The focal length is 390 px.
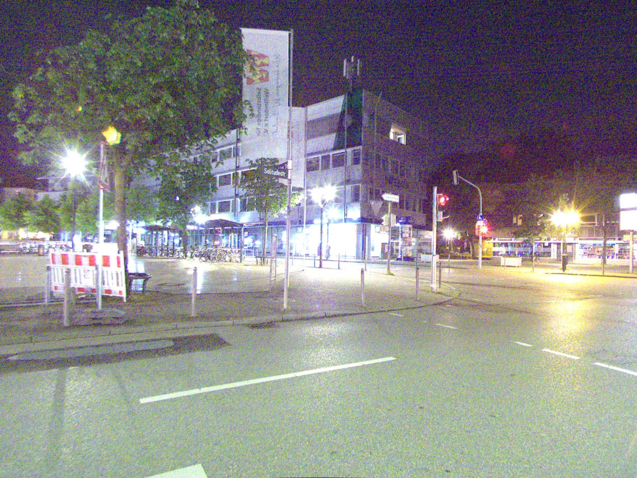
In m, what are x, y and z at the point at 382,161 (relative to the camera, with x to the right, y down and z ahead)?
(6.92, -8.02, 42.40)

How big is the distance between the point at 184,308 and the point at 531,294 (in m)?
10.5

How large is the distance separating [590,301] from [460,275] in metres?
8.42

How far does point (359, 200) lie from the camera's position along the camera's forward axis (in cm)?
3808

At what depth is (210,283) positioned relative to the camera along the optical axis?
40.6ft

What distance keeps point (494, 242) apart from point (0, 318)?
58219 mm

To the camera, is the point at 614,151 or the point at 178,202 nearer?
the point at 178,202

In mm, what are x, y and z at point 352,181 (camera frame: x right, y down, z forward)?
(3403, -5493, 38595)

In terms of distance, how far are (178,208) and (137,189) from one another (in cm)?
1042

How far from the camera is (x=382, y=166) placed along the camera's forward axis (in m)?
42.3

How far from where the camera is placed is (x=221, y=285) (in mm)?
11763

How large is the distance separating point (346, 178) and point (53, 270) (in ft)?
104

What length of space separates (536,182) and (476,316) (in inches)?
1630

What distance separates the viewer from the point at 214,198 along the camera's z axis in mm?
55030

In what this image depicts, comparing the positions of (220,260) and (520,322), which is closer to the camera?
(520,322)

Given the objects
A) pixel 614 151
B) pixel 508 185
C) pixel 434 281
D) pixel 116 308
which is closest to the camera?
pixel 116 308

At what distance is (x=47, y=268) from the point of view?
852 cm

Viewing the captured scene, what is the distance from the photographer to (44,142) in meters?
8.38

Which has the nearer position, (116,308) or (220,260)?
(116,308)

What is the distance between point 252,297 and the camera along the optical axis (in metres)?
9.66

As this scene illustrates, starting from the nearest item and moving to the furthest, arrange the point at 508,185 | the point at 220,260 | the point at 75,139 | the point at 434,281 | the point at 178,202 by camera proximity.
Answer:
1. the point at 75,139
2. the point at 434,281
3. the point at 220,260
4. the point at 178,202
5. the point at 508,185

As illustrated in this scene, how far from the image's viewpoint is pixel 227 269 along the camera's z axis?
17800mm

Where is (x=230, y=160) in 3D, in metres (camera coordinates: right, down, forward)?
(-11.79, -10.13, 52.70)
